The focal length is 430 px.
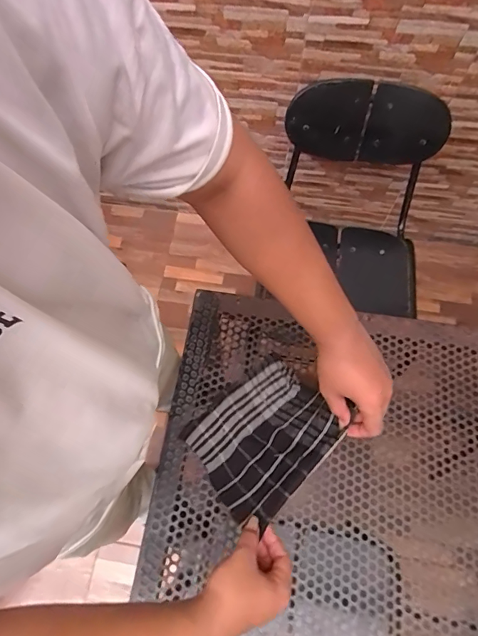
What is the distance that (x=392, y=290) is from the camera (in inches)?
45.22

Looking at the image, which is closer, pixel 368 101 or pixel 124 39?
pixel 124 39

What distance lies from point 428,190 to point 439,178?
0.053m

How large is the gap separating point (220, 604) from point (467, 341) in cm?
56.7

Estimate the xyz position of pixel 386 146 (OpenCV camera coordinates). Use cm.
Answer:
(37.7, -44.2, 109.6)

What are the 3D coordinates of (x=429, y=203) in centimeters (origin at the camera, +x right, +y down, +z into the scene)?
(63.7, -38.5, 144.6)

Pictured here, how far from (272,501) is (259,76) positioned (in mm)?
1043

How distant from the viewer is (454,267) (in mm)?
1554

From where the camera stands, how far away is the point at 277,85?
1128mm

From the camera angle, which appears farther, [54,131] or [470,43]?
[470,43]

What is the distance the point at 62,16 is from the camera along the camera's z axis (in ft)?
0.665

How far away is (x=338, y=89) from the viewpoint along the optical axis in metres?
1.007

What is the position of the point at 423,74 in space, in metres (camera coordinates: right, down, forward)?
(0.447, -0.594, 1.038)

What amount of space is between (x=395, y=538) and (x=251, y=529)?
255 millimetres

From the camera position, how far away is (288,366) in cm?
71.4

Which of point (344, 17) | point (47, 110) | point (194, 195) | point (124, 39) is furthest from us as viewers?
point (344, 17)

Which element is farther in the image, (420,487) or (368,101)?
(368,101)

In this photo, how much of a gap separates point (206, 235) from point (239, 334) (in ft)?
3.127

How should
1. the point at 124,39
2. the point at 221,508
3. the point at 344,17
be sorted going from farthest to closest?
the point at 344,17 → the point at 221,508 → the point at 124,39

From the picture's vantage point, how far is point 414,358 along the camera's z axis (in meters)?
0.728

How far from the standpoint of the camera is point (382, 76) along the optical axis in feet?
3.478

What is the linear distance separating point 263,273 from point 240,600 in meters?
0.322

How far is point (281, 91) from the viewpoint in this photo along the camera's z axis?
44.81 inches
